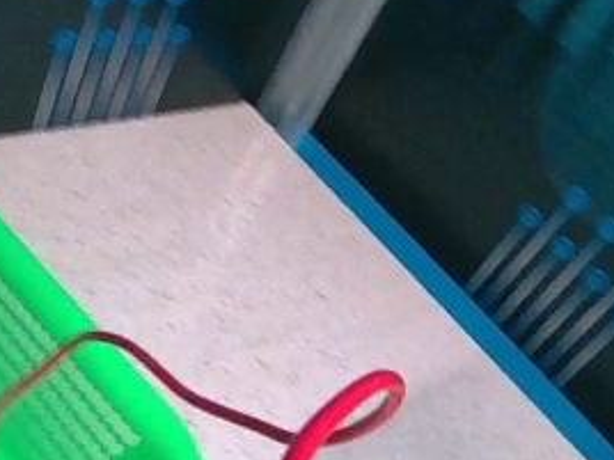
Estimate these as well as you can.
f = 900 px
Taking depth into account, pixel (214, 154) and pixel (502, 323) are 29.6 centimetres apart.
The real-world distance between pixel (397, 193) and pixel (596, 438) is approximately 27.7 centimetres.
Measured from the camera, pixel (596, 438) is 75.4 centimetres away.
Measured from the camera, pixel (502, 323) is 80.4 centimetres away.
The photo places pixel (397, 193) at a depth of 85.6 centimetres.
Relative to the camera, pixel (145, 220) sits at a depth of 67.9 centimetres.
From the lens, pixel (214, 154) is about 78.7 centimetres away.
